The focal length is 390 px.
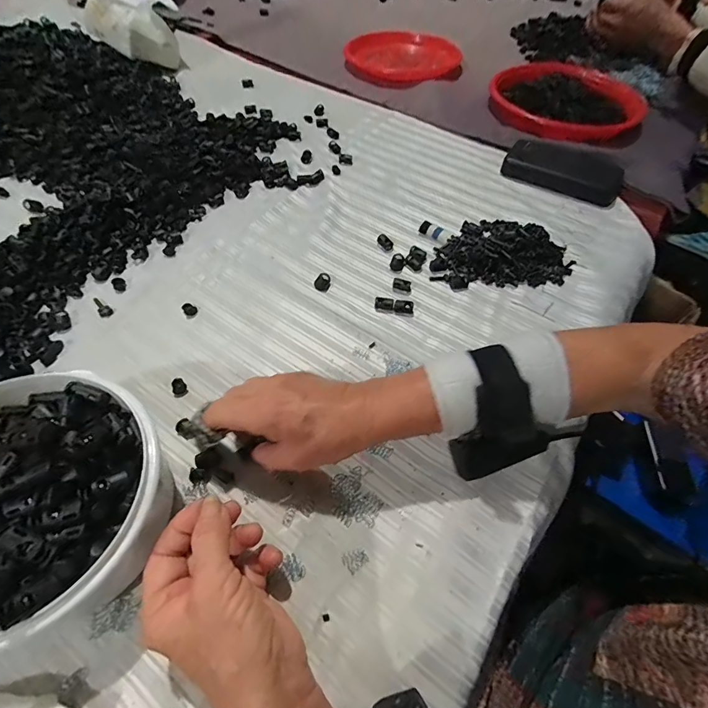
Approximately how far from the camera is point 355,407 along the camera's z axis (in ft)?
0.87

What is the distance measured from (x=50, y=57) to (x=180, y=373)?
581 millimetres

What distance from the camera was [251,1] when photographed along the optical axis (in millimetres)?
892

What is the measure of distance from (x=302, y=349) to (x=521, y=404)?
209 millimetres

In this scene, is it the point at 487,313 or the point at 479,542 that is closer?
the point at 479,542

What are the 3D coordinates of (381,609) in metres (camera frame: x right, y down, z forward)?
(0.019, 0.173, 0.256)

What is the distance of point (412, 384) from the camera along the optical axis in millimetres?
268

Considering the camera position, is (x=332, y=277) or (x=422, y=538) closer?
(x=422, y=538)

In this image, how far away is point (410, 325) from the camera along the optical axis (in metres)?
0.40

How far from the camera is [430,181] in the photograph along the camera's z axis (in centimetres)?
54.7

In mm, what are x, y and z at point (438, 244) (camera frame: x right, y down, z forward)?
(101, -128, 470)

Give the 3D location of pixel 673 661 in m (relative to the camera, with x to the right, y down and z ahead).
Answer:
(0.181, 0.174, 0.214)

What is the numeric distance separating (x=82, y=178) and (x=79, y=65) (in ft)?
0.77

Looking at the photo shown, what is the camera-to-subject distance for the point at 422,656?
0.789ft

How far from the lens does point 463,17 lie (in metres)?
0.88

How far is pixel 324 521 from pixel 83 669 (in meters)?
0.17

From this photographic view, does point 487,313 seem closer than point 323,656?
No

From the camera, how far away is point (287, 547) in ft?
0.92

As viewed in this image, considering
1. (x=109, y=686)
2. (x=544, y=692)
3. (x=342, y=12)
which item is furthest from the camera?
(x=342, y=12)

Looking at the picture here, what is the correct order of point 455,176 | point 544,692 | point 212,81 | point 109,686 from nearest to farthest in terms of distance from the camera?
point 109,686
point 544,692
point 455,176
point 212,81

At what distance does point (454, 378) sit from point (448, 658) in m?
0.18

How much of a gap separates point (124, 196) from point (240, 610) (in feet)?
1.52

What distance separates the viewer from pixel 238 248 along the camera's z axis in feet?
1.50
